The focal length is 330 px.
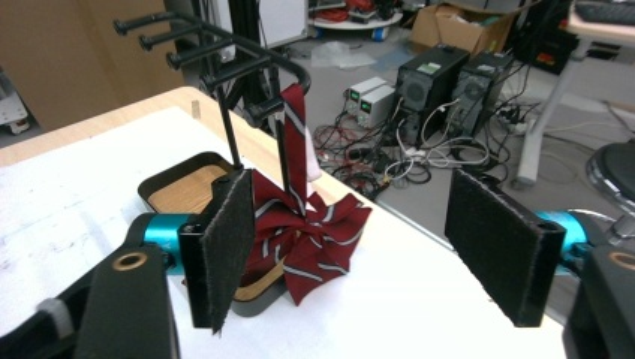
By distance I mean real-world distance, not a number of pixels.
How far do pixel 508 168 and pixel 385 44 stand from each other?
168.1cm

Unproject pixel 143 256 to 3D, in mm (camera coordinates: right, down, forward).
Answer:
(-35, 15, 65)

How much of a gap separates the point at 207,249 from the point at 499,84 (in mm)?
1750

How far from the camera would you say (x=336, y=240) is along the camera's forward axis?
250 mm

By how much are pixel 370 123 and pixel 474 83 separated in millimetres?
503

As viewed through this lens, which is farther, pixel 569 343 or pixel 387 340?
pixel 387 340

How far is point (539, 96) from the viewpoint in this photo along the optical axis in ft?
6.649

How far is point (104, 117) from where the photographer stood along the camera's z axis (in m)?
0.541

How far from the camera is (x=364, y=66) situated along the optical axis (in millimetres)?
2365

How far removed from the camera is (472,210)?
9.2 centimetres

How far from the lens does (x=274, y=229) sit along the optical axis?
22.5cm

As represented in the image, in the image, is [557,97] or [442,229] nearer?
[442,229]

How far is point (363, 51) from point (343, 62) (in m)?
0.275

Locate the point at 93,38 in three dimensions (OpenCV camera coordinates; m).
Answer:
(-1.064, -0.679, 1.539)

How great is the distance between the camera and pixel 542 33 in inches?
89.68

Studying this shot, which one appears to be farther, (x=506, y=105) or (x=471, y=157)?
(x=506, y=105)

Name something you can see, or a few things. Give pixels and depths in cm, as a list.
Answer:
- bow (307, 231): 23.7 cm
- tray (180, 192): 37.2 cm

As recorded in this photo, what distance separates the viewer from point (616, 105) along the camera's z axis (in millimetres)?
1902
